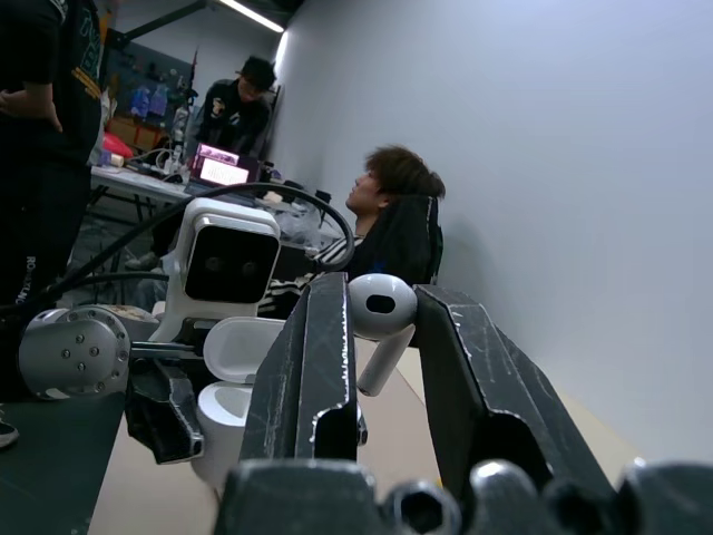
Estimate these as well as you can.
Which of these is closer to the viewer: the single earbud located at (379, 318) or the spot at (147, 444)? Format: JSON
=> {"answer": "single earbud located at (379, 318)"}
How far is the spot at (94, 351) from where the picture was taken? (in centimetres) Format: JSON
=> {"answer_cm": 26.1}
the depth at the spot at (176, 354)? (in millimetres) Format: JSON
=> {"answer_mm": 191}
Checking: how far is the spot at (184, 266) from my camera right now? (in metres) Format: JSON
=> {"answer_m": 0.210}
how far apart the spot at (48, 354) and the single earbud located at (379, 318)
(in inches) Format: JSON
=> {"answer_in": 9.9}
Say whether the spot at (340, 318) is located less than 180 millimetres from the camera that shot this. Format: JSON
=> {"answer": true}
